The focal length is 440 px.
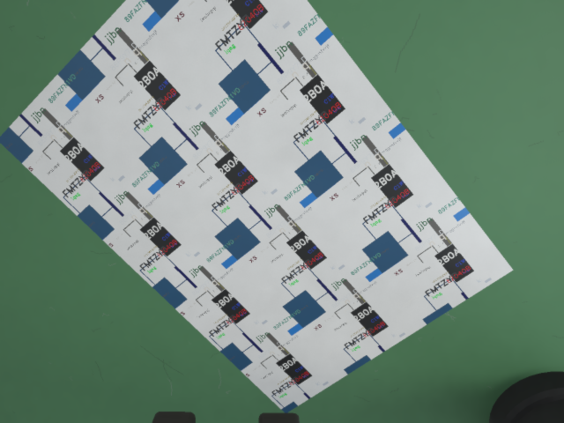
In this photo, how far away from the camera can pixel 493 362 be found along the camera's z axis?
13.31 inches

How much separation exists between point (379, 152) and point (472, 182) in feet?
0.214

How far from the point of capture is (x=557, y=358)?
1.096 ft

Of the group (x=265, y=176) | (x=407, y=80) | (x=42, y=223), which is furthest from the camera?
(x=42, y=223)

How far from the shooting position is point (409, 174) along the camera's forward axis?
0.290m

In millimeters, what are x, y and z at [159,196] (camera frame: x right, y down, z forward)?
(-84, -10, 304)

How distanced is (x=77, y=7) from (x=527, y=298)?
0.355m

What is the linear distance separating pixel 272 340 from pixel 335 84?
194mm

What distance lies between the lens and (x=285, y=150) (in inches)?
11.36

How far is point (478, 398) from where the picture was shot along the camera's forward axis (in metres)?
0.351

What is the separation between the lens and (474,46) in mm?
262

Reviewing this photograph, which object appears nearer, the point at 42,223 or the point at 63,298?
the point at 42,223

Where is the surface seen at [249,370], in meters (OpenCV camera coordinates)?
(-0.026, 0.126, 0.351)

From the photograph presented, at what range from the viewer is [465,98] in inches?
10.71

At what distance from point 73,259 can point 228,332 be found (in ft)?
0.416

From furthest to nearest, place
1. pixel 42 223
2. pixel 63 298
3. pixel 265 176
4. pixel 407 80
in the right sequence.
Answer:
pixel 63 298 → pixel 42 223 → pixel 265 176 → pixel 407 80

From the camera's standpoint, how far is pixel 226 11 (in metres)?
0.261

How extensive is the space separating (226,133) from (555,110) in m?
0.205

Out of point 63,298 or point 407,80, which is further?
point 63,298

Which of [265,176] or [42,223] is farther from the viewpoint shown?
[42,223]

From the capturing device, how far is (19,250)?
12.75 inches

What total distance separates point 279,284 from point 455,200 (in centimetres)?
13.5

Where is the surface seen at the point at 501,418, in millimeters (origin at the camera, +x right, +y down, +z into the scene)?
(168, 158, 338)
